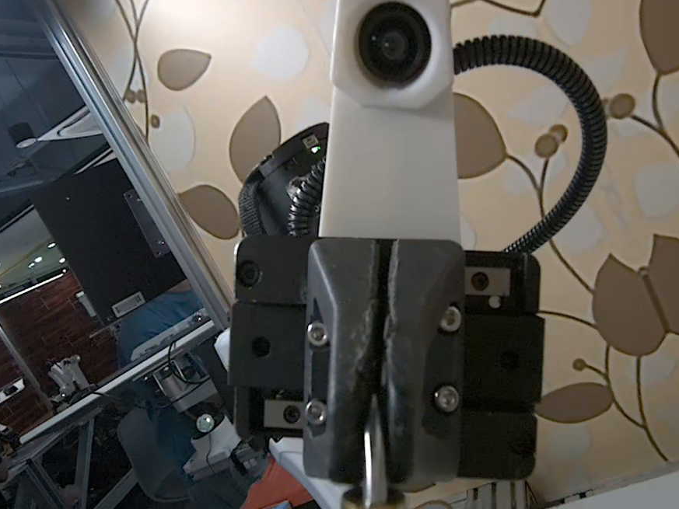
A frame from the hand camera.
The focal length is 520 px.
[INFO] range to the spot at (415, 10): 15.0 centimetres
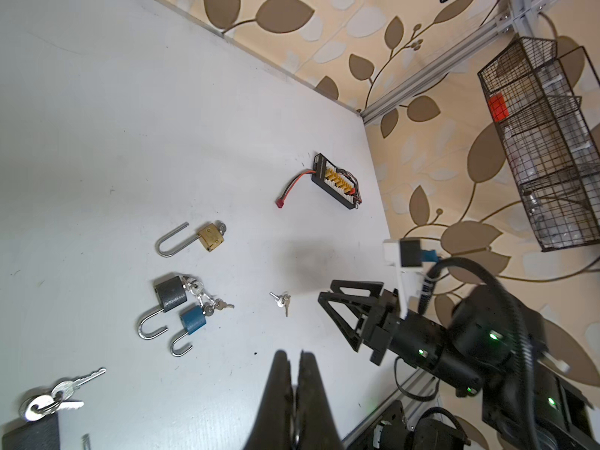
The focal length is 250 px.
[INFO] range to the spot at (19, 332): 21.8 centimetres
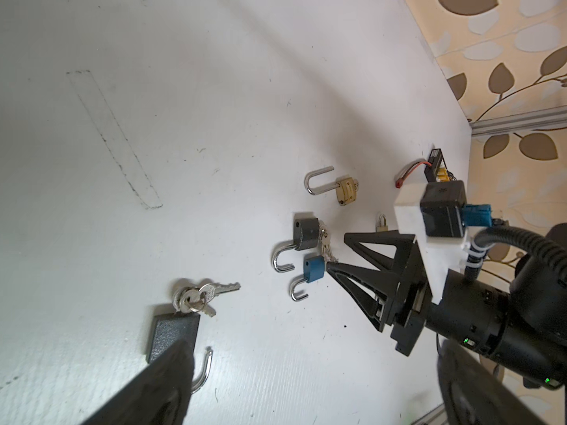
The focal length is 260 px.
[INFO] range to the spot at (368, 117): 37.7 centimetres
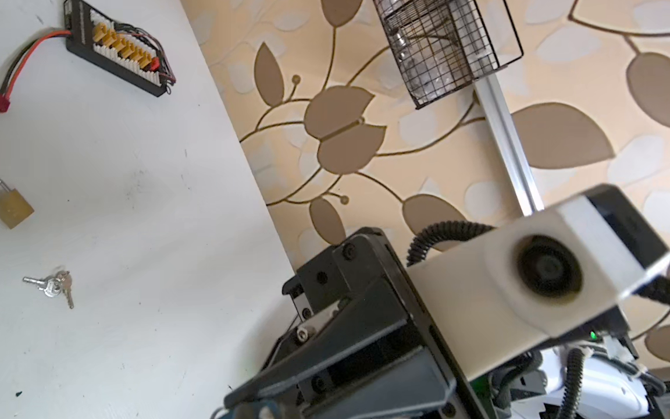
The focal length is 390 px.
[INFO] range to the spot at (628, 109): 63.4 centimetres
